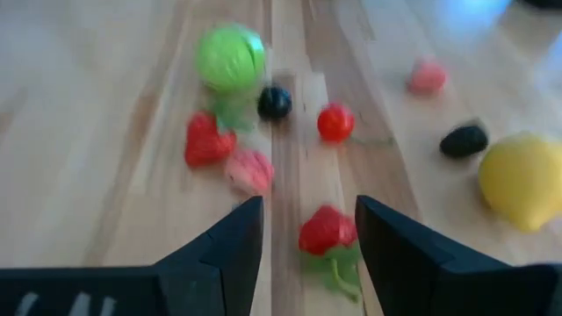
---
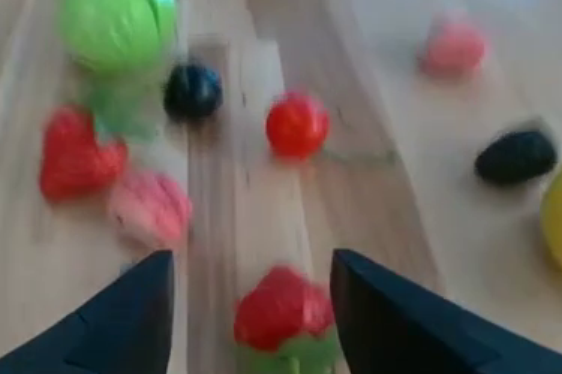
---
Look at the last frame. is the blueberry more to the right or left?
Right
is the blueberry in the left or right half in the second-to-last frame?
Right
